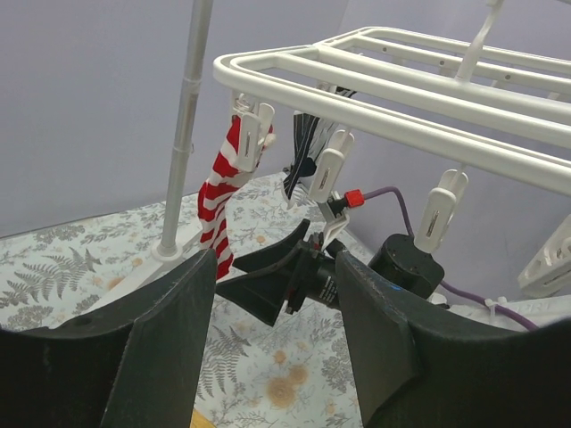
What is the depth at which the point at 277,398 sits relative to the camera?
51.4 centimetres

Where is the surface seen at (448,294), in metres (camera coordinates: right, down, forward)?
(0.350, 0.159, 0.716)

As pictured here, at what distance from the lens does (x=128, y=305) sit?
0.285 feet

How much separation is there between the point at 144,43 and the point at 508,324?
0.625m

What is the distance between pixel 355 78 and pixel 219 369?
17.64 inches

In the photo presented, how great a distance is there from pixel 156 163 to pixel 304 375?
1.629ft

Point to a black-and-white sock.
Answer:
[302, 152]

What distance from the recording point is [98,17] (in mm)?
506

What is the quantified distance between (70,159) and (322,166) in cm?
53.0

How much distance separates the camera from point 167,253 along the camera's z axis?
2.053 ft

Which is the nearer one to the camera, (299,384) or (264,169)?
(299,384)

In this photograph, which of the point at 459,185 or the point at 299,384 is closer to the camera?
the point at 459,185

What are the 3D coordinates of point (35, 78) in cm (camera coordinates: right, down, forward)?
(-35.7, -20.3, 50.7)

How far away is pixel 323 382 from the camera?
550 mm

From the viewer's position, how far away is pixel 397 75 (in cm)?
31.9

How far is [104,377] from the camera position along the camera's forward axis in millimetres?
57

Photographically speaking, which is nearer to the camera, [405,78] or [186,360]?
[186,360]

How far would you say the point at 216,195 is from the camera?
0.359m
